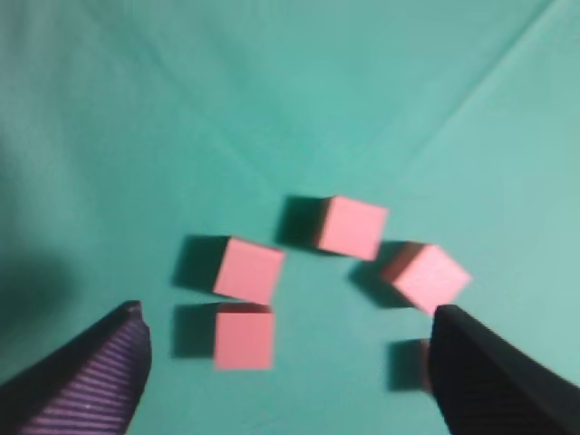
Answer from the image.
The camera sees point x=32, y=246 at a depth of 254 millimeters.
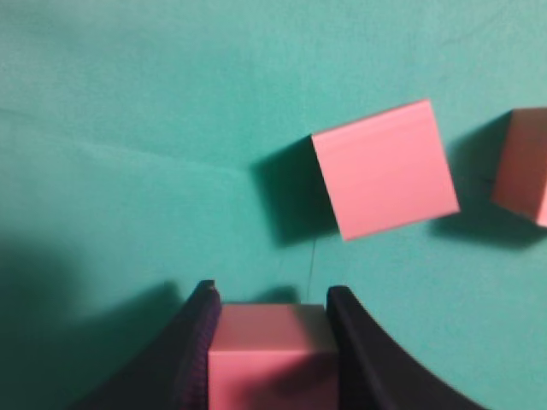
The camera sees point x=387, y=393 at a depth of 71 millimeters.
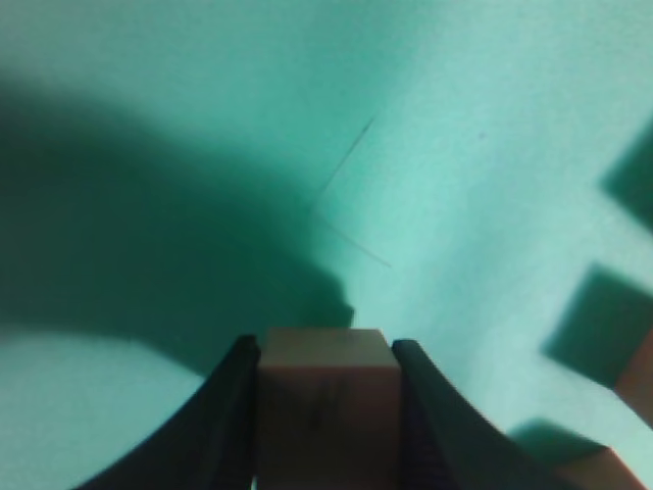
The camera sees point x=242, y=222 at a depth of 135 millimeters.
